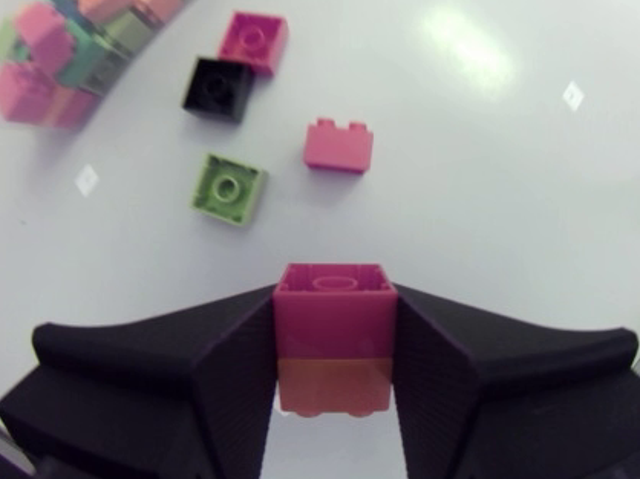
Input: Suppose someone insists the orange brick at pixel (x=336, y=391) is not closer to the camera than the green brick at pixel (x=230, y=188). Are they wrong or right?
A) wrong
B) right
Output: A) wrong
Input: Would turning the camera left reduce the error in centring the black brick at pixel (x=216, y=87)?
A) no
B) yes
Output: B) yes
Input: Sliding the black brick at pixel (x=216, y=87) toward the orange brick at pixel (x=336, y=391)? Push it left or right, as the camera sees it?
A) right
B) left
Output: A) right
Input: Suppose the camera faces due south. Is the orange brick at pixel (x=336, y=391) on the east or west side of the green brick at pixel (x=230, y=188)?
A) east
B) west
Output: B) west
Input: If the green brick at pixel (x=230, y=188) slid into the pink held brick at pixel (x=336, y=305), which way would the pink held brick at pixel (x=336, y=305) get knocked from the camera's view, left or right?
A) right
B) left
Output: A) right
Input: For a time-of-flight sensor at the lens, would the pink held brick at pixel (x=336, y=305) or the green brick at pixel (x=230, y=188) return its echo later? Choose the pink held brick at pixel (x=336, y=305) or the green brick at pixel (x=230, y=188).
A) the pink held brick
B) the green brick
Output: B) the green brick
